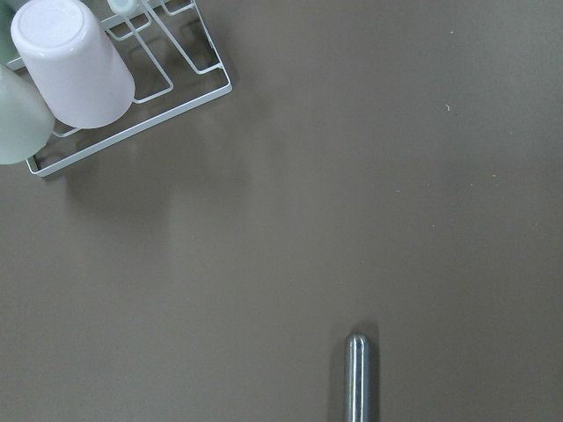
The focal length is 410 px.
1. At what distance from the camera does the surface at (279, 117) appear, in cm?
43.5 cm
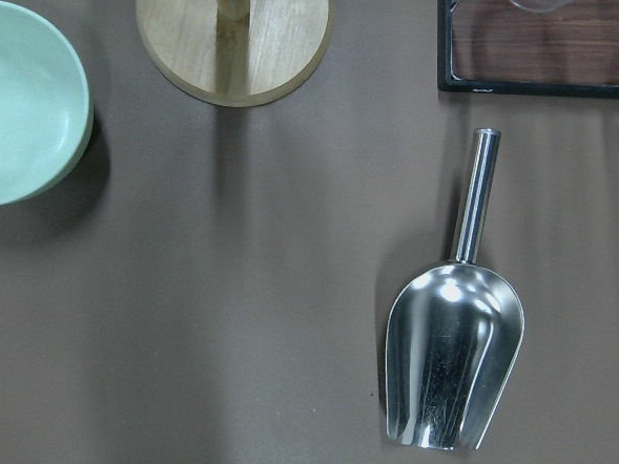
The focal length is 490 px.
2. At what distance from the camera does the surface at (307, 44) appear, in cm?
37.2 cm
